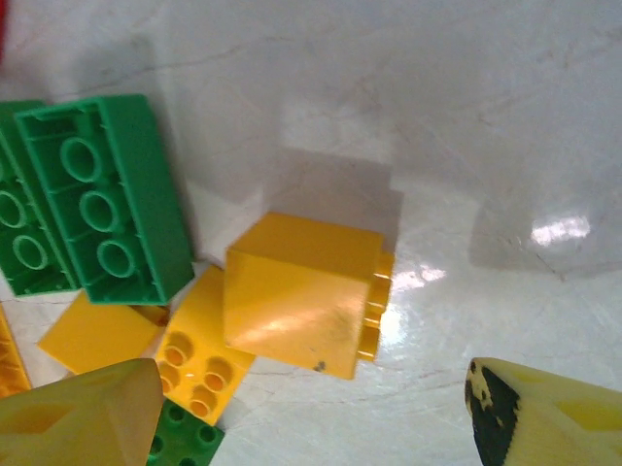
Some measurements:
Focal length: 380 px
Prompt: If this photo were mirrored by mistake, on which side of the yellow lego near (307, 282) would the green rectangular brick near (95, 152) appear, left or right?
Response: right

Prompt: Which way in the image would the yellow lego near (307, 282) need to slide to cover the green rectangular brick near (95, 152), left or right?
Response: left

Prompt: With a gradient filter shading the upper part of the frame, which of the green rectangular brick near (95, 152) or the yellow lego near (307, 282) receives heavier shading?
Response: the green rectangular brick

